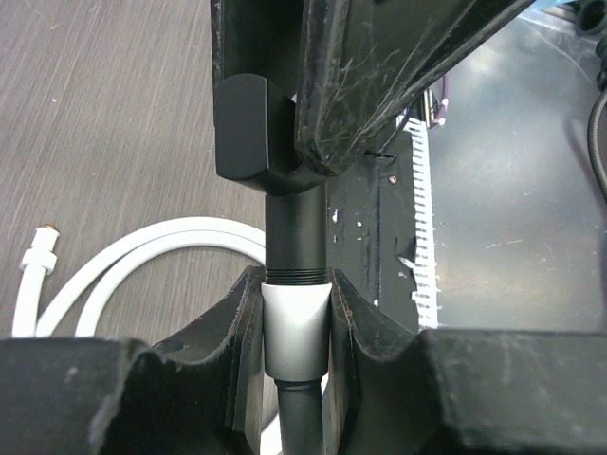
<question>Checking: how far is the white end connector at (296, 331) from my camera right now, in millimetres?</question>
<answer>115</answer>
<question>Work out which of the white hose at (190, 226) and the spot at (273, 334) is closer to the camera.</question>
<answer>spot at (273, 334)</answer>
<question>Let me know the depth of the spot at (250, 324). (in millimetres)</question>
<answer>92</answer>
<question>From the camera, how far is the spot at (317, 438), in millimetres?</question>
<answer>117</answer>
